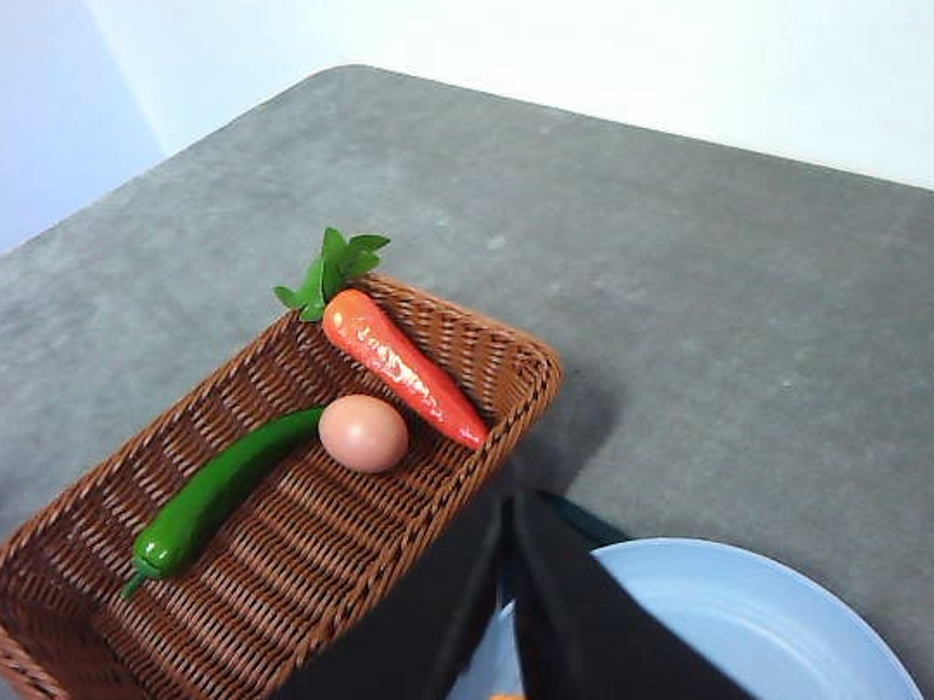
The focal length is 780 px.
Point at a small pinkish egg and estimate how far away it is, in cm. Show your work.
Position in the image: (364, 434)
Endpoints: (332, 402), (394, 464)
Size in pixels = sqrt((394 - 332)^2 + (464 - 402)^2) = 88 px
Real size: about 5.2 cm
Distance = focal length * real size / size in pixels = 780 * 5.2 / 88 = 46.1 cm
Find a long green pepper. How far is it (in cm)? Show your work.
Position in the image: (172, 541)
Endpoints: (194, 474), (231, 510)
Size in pixels = sqrt((231 - 194)^2 + (510 - 474)^2) = 52 px
Real size: about 2.9 cm
Distance = focal length * real size / size in pixels = 780 * 2.9 / 52 = 43.5 cm
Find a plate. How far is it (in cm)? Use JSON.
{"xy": [772, 628], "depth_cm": 35.4}
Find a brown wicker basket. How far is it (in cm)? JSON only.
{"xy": [206, 642], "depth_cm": 40.1}
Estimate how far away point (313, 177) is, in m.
0.77
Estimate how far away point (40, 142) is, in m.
1.24
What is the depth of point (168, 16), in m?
1.16
